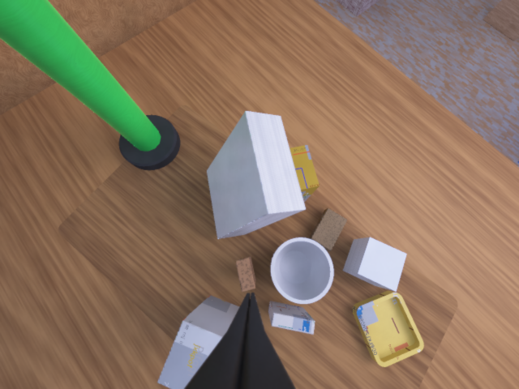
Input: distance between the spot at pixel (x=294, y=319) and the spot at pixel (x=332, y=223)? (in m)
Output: 0.139 m.
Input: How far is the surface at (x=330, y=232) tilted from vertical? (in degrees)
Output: 90°.
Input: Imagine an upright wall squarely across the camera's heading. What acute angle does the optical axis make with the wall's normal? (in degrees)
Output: 75°.
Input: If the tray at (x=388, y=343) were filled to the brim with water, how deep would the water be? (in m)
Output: 0.009 m.
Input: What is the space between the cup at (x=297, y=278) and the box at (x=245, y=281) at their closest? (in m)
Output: 0.020 m.
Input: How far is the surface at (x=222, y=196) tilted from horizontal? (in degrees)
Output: 63°.
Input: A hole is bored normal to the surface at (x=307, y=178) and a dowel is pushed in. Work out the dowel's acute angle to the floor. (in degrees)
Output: 90°.
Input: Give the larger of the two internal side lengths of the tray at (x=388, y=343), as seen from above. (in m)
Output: 0.063 m.
